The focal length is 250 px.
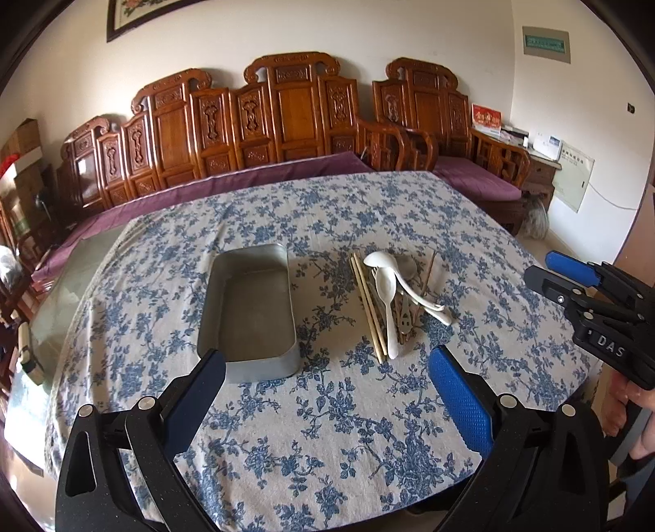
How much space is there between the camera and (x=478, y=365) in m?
0.282

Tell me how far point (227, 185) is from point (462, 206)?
3.180 ft

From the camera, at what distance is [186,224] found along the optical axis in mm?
582

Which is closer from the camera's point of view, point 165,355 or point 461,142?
point 165,355

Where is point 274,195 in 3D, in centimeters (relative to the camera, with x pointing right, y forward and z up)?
(-14.7, 66.4, 23.0)

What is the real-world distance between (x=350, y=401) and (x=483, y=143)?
1.682 metres

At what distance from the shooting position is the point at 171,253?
0.492m

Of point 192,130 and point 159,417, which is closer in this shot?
point 159,417

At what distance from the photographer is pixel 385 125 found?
0.939 m

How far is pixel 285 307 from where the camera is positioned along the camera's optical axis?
371mm

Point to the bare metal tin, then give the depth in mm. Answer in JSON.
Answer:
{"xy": [250, 311], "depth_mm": 366}

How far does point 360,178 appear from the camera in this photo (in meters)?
0.740

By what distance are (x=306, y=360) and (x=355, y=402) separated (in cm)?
8.3

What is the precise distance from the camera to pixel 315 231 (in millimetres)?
521

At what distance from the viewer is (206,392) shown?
0.092m

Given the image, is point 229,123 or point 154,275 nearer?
point 154,275

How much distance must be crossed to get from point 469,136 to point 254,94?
4.505 feet

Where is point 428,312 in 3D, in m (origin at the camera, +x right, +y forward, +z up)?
(0.150, 0.348, -0.050)
